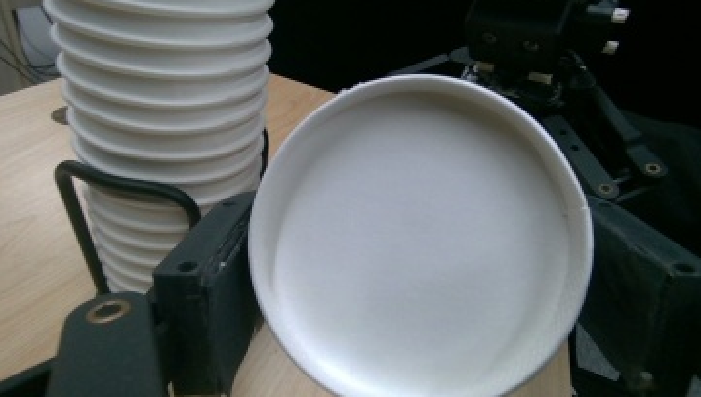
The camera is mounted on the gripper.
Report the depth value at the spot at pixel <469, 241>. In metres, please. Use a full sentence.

The spot at pixel <469, 241> appears at a camera distance of 0.078 m.

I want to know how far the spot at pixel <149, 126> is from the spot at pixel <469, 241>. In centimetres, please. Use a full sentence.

As the crow flies, the spot at pixel <149, 126> to the spot at pixel <469, 241> is 14.5 cm.

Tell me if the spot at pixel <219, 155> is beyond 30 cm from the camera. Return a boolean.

False

